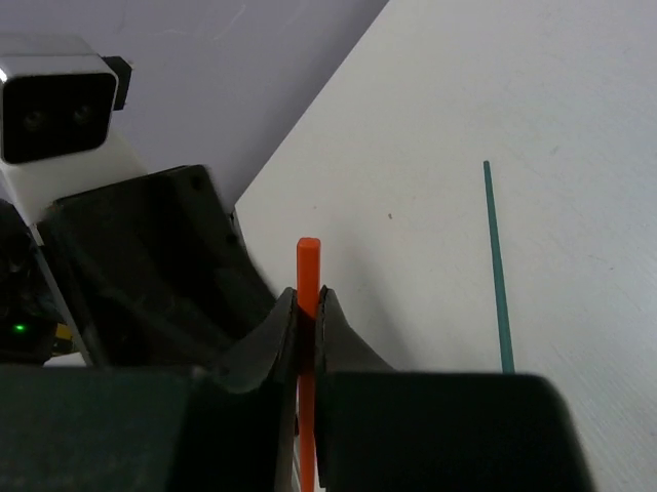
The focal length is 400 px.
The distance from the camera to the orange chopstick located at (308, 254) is 5 inches.
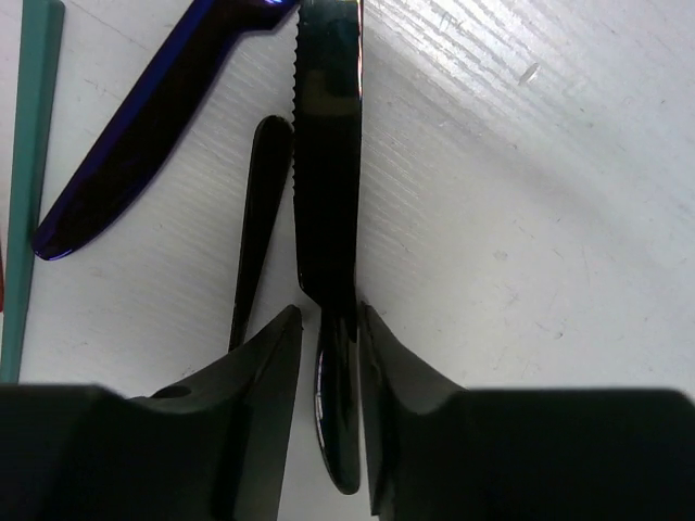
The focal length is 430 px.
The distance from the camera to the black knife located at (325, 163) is 5 inches.
